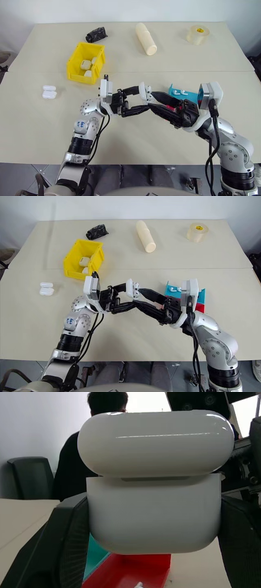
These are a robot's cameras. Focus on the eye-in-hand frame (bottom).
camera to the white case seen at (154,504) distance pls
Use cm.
8.5 centimeters
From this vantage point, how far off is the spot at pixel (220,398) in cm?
17.7 centimeters
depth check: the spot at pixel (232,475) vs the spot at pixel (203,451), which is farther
the spot at pixel (232,475)
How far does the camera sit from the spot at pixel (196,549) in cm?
8.8 centimeters
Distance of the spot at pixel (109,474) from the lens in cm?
8.2 centimeters
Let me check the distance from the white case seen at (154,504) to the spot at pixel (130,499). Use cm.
0.9 centimeters
